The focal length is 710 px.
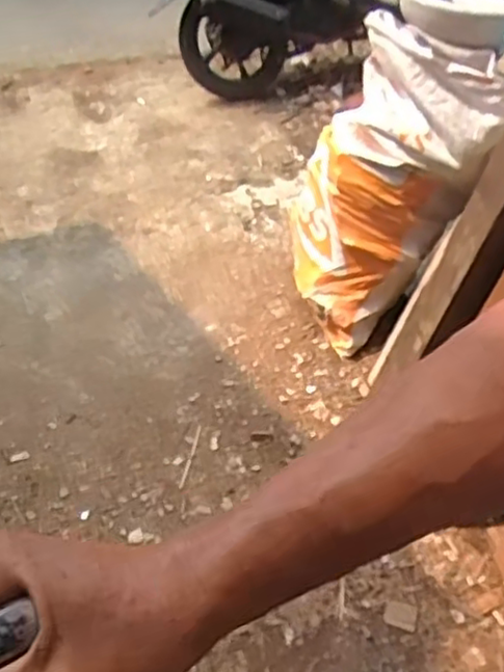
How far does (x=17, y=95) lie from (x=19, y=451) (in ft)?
5.084

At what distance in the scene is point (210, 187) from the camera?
2173mm

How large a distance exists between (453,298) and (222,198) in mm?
1035

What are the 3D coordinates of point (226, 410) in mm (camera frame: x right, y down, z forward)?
(-58, 166, 1580)

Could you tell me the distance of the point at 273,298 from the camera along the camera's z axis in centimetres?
183.3

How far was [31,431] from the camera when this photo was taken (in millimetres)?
1527

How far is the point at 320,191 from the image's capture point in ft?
5.046

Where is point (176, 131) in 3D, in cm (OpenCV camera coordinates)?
(-25.6, -69.0, 236.7)

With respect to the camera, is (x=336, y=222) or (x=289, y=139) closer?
(x=336, y=222)

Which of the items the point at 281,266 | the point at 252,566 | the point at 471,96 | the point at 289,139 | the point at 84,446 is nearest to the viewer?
the point at 252,566

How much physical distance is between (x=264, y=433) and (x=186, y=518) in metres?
0.250

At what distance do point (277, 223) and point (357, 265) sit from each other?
514mm

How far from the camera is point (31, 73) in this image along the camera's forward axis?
2470 mm

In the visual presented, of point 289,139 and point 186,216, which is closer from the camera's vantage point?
point 186,216

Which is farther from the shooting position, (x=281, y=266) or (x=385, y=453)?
(x=281, y=266)

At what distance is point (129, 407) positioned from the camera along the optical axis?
1.577 meters

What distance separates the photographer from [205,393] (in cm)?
161.8

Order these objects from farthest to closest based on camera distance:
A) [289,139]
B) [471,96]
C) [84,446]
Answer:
[289,139] > [84,446] > [471,96]

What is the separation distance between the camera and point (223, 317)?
1.794m

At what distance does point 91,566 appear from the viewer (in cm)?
26.9

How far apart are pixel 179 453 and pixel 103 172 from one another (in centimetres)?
110.3

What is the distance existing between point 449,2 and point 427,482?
1387mm

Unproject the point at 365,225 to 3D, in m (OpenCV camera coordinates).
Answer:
(0.246, -0.240, 1.537)
